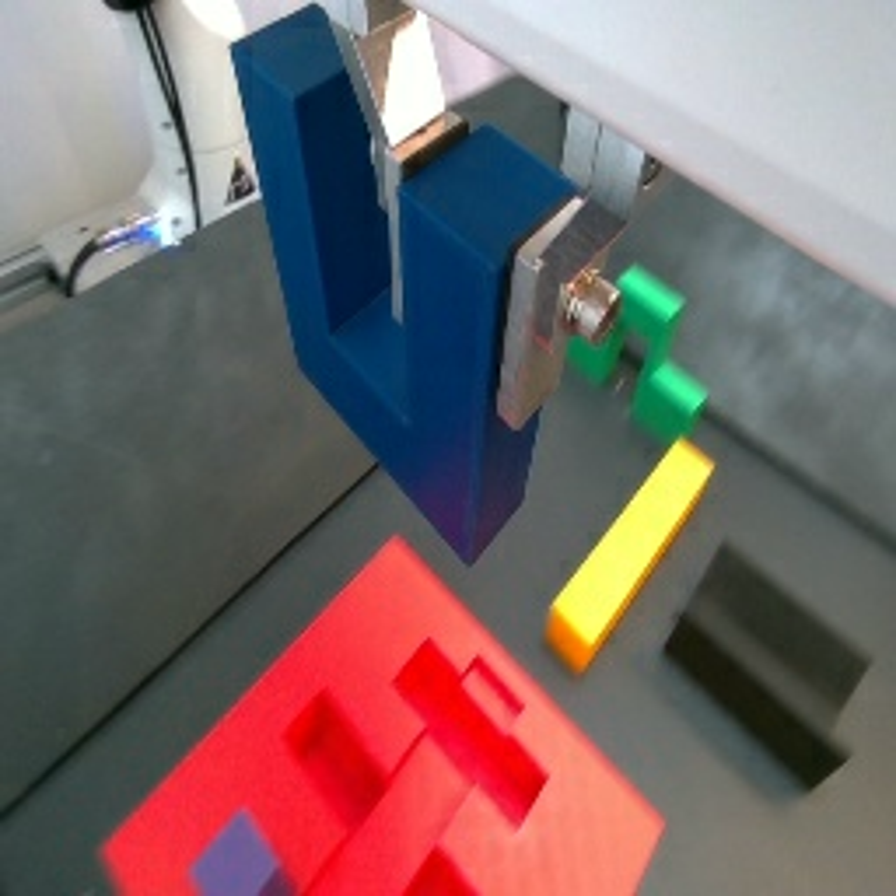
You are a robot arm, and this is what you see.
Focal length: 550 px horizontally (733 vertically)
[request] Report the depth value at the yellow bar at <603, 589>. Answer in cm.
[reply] 43.1cm
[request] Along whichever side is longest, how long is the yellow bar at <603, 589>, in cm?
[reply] 20.7cm
